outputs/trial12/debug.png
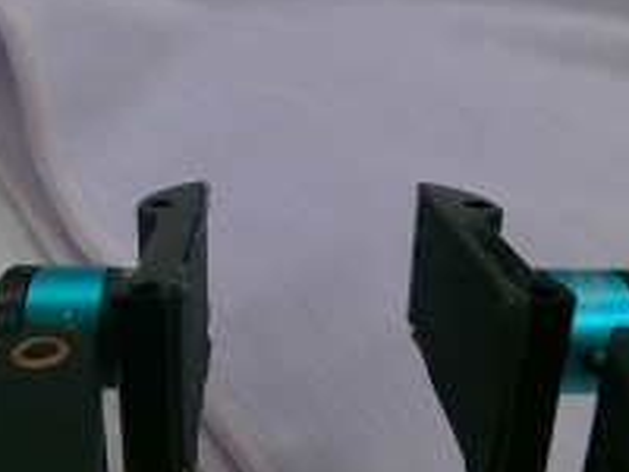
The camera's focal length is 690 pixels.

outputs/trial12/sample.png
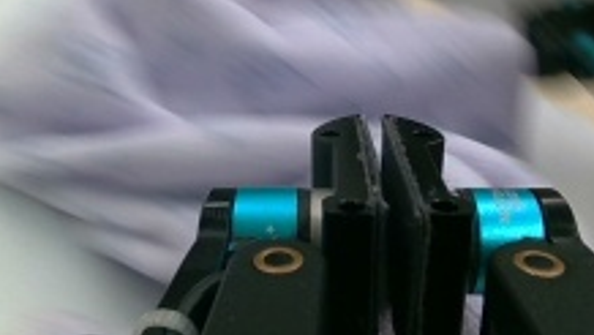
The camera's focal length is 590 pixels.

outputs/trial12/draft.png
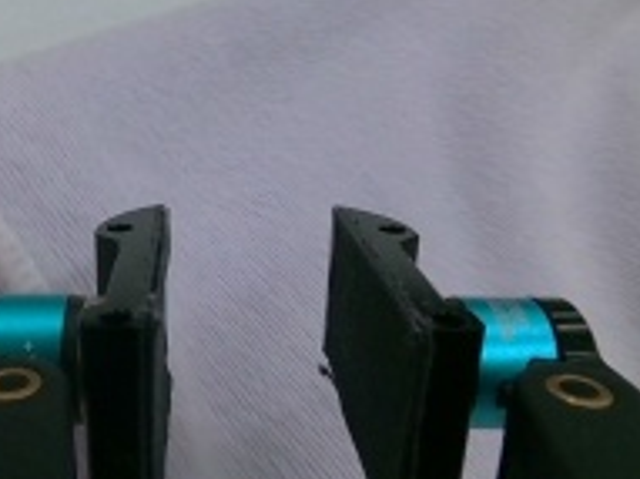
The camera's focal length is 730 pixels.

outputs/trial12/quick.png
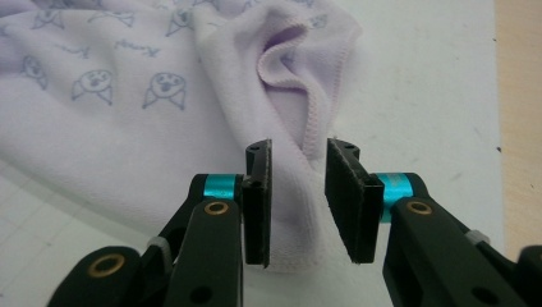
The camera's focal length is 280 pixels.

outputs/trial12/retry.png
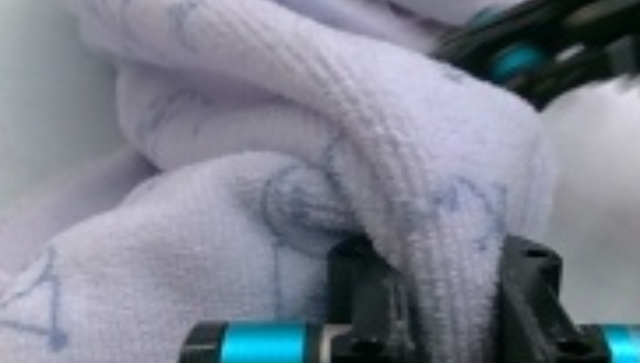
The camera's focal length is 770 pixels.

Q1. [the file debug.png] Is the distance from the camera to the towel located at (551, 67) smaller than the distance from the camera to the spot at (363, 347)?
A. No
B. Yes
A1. A.

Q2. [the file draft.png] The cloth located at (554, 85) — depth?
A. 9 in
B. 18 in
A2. A.

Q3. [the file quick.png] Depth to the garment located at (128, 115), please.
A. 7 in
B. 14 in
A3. A.

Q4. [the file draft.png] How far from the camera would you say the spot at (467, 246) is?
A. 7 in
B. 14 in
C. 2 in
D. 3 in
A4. A.

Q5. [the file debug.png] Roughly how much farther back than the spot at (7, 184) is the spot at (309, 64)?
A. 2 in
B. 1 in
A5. A.

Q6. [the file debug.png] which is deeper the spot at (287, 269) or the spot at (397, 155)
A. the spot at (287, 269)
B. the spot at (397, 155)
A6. B.

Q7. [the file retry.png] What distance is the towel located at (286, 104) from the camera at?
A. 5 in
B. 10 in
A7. A.

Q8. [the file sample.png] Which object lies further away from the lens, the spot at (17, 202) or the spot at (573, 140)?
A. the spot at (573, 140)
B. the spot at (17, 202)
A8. A.

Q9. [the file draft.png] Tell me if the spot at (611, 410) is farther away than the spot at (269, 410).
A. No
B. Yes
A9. A.

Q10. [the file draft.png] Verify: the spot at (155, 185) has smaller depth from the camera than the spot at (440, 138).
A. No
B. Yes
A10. B.

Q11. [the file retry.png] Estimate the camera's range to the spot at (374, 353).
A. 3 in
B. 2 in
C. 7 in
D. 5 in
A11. A.

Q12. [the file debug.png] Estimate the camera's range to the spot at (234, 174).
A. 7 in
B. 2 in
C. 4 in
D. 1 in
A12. A.

